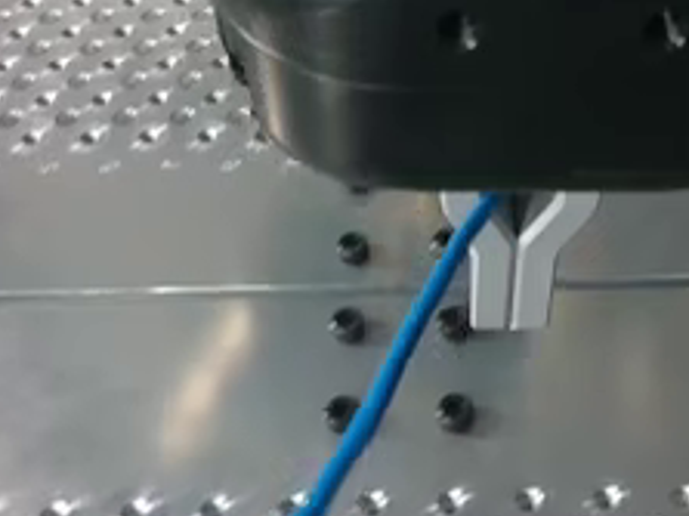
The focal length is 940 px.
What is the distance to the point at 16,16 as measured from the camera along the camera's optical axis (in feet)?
1.265

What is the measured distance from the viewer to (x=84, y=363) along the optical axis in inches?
10.85

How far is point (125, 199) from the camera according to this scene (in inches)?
12.48

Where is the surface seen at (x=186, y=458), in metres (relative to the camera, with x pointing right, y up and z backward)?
(-0.041, -0.053, -0.253)

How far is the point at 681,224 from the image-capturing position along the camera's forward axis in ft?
0.957

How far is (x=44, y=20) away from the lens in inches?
15.26

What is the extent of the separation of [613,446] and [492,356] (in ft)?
0.138

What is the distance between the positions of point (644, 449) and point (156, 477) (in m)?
0.128

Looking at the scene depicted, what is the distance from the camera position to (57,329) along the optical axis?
11.19 inches

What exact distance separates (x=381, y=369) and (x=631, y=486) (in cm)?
7.3

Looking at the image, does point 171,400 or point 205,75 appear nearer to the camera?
point 171,400

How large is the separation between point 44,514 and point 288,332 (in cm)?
7.9

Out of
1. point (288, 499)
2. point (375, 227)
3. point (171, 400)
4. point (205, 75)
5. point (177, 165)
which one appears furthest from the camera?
point (205, 75)

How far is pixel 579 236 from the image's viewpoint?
0.292m

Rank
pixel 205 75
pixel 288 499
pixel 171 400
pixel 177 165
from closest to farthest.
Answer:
pixel 288 499, pixel 171 400, pixel 177 165, pixel 205 75

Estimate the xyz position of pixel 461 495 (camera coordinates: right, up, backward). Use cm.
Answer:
(3.0, -6.1, -23.9)

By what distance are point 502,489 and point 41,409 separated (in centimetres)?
12.7

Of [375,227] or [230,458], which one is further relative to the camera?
[375,227]

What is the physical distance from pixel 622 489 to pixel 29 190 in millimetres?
212

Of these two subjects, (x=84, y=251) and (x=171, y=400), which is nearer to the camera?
(x=171, y=400)

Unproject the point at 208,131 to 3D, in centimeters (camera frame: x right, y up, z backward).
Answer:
(-4.7, 4.4, -33.6)

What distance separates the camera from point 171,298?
0.946 feet

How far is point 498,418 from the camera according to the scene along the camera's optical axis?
25.2 cm
